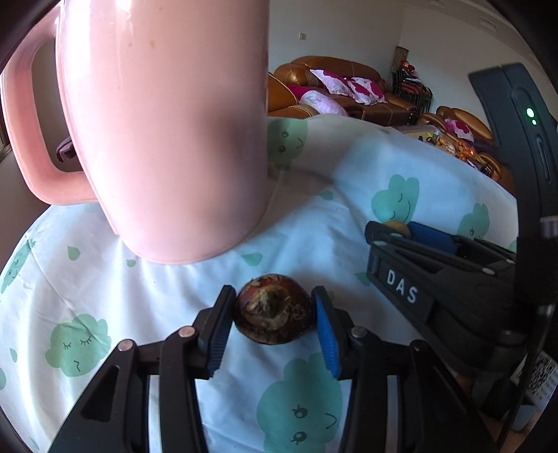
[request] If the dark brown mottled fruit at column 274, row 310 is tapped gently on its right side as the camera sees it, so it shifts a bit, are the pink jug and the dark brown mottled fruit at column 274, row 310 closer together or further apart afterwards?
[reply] closer together
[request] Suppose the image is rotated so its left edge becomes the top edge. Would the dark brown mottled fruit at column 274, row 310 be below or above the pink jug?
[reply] below
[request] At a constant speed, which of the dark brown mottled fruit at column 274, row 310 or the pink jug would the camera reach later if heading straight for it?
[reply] the dark brown mottled fruit
